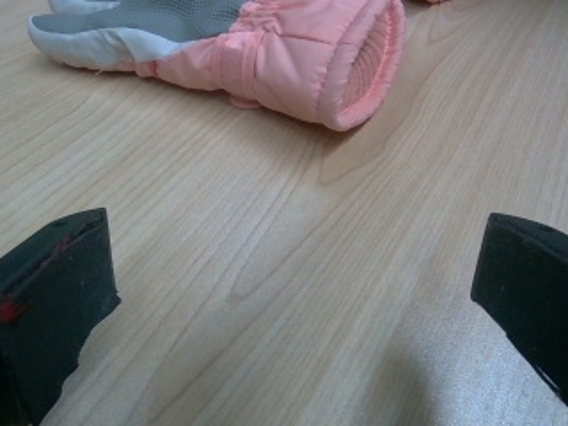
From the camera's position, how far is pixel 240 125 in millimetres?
179

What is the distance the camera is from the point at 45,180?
15.6 cm

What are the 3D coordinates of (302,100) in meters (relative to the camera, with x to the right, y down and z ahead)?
(0.007, -0.046, 0.157)

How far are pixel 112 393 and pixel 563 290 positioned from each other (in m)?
0.110

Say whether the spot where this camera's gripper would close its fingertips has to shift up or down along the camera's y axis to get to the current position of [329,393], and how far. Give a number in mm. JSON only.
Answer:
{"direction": "down", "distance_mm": 42}

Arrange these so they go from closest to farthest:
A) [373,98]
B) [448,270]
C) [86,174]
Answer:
[448,270]
[86,174]
[373,98]

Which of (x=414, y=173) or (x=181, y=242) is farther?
(x=414, y=173)

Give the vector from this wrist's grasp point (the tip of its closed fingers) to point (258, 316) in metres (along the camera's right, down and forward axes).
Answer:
(-0.010, 0.025, 0.007)

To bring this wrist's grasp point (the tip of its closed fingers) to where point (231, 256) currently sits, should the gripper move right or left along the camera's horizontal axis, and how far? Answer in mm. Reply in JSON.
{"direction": "left", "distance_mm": 20}

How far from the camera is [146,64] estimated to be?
0.191m

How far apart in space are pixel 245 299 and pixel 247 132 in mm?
83

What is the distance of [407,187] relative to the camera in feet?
0.512

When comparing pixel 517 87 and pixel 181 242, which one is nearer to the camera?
pixel 181 242

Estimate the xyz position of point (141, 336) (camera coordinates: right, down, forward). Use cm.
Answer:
(-4.4, 3.8, 11.6)

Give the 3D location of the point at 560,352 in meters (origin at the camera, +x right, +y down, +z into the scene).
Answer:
(0.050, 0.025, 0.073)

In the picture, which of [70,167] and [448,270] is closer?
[448,270]

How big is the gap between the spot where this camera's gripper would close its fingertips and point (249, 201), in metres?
0.041

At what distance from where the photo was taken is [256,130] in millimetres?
177

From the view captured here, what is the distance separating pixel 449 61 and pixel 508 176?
0.086 m

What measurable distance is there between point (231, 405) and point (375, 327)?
4.8cm

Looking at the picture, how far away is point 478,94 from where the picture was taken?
7.66 inches

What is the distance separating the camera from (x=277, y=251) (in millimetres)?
137

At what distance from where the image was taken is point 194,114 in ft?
0.604

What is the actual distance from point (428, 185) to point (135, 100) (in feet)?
0.475

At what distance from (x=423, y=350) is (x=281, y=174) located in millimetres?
83

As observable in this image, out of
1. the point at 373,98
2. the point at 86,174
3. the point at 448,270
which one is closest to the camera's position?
the point at 448,270

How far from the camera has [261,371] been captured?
0.363 feet
